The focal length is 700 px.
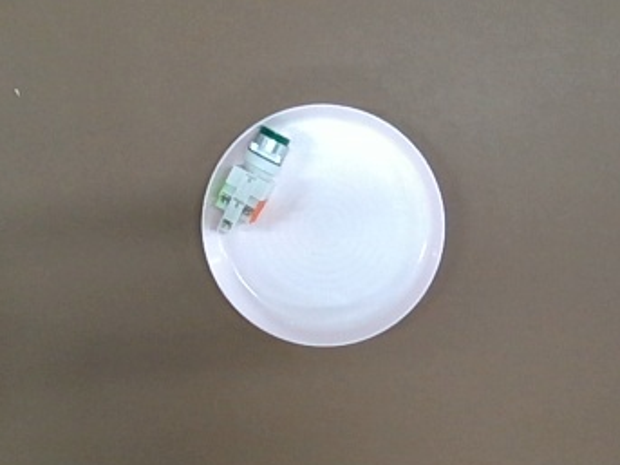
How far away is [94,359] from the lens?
0.575m

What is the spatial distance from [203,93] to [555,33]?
26.7cm

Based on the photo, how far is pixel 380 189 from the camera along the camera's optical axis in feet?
1.771

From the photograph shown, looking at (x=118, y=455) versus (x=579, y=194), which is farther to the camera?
(x=118, y=455)

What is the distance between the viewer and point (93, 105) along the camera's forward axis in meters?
0.549

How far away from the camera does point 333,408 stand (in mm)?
567

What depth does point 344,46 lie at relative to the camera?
1.745 feet

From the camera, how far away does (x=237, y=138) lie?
534 millimetres

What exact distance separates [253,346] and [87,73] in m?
0.243

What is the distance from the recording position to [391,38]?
528 mm

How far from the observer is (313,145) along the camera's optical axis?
539 millimetres

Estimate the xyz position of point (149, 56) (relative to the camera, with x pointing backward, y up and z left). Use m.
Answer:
(-0.542, 0.129, 0.118)

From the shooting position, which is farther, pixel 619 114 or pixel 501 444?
pixel 501 444

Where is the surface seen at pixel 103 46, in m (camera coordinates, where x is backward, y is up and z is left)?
(-0.543, 0.137, 0.151)

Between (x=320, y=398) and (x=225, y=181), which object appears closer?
(x=225, y=181)

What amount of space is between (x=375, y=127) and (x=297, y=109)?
5.9cm

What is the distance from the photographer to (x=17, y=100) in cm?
55.3

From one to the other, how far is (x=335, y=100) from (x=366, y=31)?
55 millimetres

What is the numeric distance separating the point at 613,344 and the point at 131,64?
0.435 meters

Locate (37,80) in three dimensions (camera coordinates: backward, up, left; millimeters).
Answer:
(-550, 112, 203)

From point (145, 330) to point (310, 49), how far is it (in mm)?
254
